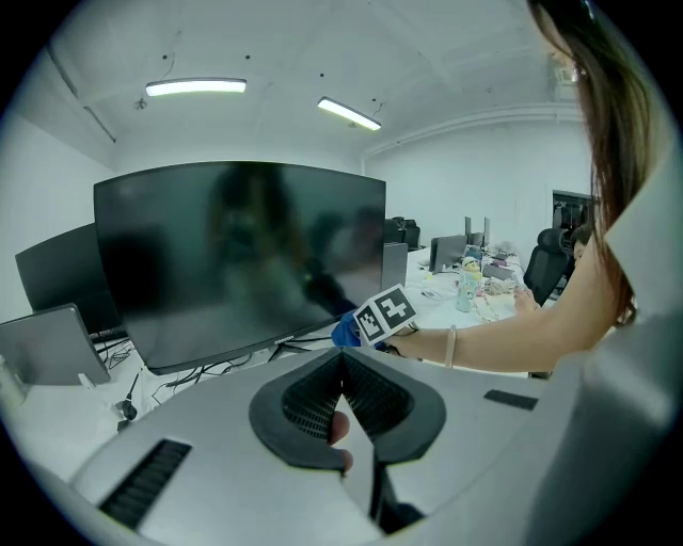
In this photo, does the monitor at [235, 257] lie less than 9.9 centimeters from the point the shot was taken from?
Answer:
Nope
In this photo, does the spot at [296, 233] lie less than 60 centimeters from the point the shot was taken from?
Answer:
Yep
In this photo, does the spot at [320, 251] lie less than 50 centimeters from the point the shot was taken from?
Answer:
Yep
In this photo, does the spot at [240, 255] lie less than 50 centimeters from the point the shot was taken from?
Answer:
Yep
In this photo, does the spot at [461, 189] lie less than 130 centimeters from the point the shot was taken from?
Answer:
Nope
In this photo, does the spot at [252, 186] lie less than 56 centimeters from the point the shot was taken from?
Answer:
Yep
